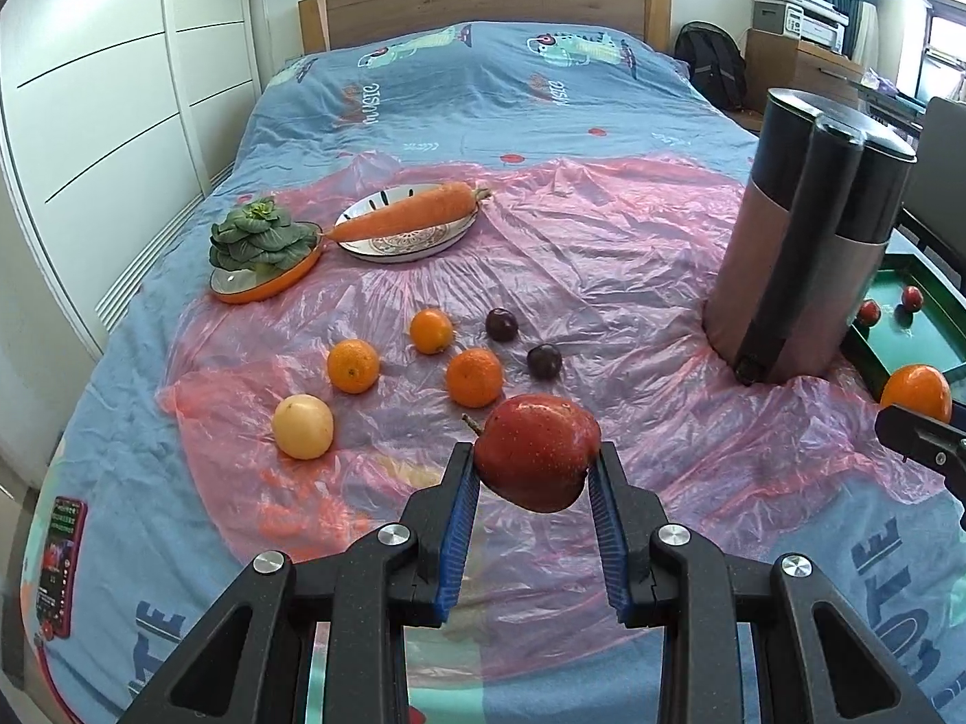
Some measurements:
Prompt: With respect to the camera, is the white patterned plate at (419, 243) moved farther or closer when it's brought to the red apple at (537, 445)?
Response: Closer.

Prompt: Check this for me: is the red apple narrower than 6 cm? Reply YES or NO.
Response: YES.

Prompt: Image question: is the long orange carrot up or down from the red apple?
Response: Up.

